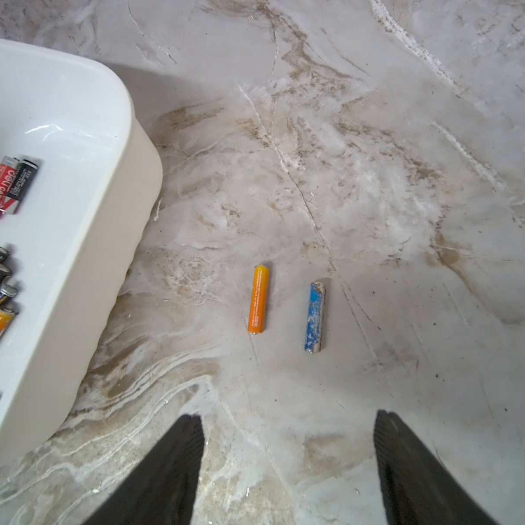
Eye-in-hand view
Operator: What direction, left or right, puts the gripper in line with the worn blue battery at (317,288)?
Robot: right
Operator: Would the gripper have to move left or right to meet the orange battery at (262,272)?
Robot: left
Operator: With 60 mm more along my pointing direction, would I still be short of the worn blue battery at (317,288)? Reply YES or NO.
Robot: YES
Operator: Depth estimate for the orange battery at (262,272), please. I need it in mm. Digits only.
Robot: 203
